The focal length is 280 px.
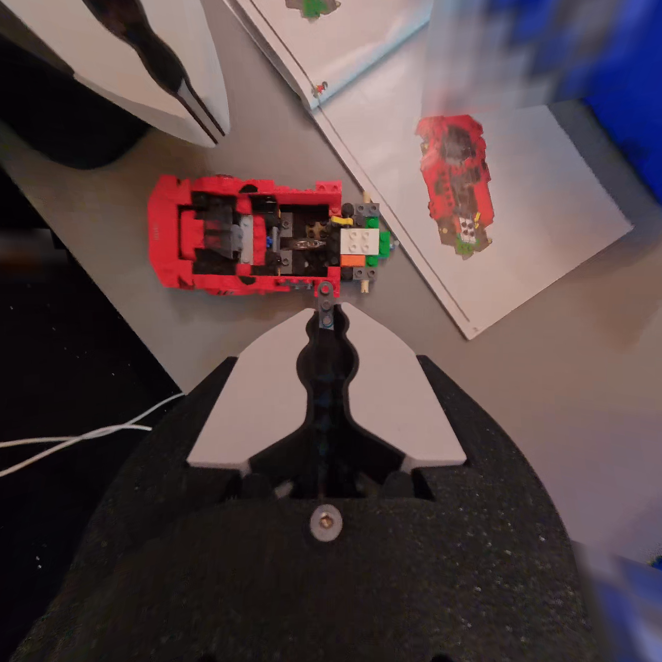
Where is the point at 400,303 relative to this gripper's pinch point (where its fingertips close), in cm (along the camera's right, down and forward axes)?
(4.9, -1.0, 4.9)

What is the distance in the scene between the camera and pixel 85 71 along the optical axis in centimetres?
11.2

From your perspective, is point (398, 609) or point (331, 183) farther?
point (331, 183)

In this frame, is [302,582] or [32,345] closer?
[302,582]

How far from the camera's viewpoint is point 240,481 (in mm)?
62

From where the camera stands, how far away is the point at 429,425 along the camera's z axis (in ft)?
0.23

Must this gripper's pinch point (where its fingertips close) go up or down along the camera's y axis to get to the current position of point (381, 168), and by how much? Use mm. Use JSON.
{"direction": "up", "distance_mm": 100}

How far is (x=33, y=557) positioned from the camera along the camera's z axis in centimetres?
19.8

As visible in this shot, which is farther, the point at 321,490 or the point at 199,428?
the point at 321,490

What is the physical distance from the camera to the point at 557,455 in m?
0.19

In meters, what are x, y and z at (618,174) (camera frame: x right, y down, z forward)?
(0.189, -0.103, 0.182)

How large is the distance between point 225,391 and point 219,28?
24.5 cm

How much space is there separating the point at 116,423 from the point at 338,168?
0.26m

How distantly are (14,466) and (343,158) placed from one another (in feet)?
0.98

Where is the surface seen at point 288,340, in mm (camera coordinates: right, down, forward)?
(-16, 3, 102)

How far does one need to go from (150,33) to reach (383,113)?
0.13 metres

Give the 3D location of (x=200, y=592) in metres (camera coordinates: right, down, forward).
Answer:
(-0.020, 0.039, 0.042)

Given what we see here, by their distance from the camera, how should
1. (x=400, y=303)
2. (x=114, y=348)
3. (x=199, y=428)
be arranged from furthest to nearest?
(x=114, y=348)
(x=400, y=303)
(x=199, y=428)

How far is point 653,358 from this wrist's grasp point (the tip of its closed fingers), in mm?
226

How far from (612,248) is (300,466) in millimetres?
242

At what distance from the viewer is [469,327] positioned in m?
0.19

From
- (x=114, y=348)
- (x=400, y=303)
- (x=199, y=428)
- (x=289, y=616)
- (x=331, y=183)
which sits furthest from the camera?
(x=114, y=348)

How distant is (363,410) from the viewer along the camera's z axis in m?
0.07

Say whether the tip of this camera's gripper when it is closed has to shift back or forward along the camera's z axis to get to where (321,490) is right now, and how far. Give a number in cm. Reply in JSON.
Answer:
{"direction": "forward", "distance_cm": 4.4}

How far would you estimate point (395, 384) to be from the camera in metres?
0.08

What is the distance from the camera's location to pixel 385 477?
0.07 metres

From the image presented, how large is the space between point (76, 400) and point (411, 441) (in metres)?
0.26
